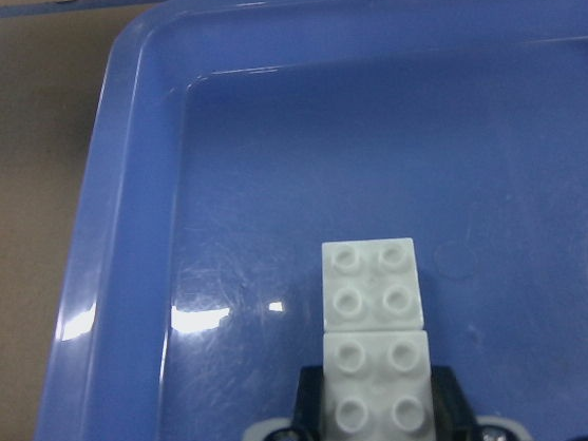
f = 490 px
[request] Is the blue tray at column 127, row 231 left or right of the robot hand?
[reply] left
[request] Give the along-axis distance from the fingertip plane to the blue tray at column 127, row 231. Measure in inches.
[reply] ~1 inch
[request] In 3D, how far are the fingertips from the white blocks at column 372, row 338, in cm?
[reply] ~2 centimetres
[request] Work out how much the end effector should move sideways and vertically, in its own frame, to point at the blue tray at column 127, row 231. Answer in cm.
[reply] 9 centimetres left, 5 centimetres up
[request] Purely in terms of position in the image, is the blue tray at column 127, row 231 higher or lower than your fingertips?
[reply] higher
